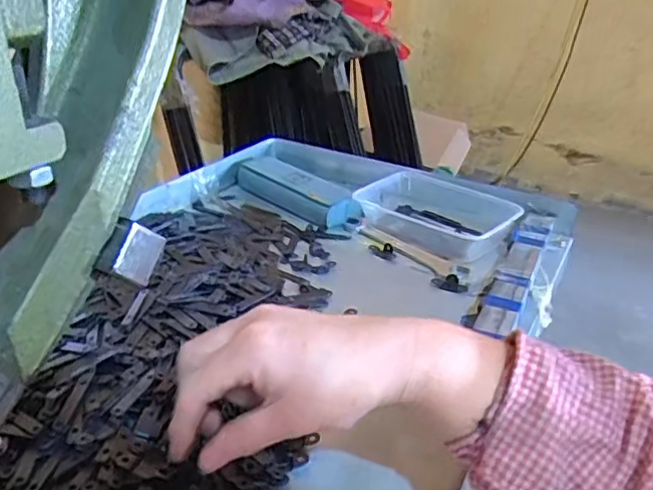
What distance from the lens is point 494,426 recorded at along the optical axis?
1.033ft

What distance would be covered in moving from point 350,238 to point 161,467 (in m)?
0.357

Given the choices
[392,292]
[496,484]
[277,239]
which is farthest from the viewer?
[277,239]

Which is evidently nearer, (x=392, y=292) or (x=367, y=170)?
(x=392, y=292)

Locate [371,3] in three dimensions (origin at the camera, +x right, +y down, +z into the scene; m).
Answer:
(0.122, -0.650, 1.688)

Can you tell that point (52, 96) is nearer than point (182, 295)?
Yes

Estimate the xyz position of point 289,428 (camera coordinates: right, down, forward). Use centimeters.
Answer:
(-1.9, 9.5, 32.6)

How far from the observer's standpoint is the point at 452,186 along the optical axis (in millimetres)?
715

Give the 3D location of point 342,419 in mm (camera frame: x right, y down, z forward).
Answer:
(8, 89, 321)

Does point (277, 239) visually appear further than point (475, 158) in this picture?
No

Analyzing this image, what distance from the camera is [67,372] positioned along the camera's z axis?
43.2 cm

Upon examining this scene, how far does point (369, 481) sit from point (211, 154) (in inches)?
63.37

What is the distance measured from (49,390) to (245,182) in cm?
39.4

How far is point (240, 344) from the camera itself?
1.042ft

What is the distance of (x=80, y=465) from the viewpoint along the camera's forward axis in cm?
37.0

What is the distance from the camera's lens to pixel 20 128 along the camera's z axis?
187 millimetres

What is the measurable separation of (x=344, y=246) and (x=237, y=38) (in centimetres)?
99.1

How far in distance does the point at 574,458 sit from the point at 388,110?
1739 mm

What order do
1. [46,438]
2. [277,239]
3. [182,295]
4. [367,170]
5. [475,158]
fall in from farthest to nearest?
[475,158] → [367,170] → [277,239] → [182,295] → [46,438]

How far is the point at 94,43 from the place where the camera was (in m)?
0.226

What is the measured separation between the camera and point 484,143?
9.252ft

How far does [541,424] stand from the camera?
31.0 centimetres

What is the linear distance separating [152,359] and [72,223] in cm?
24.8
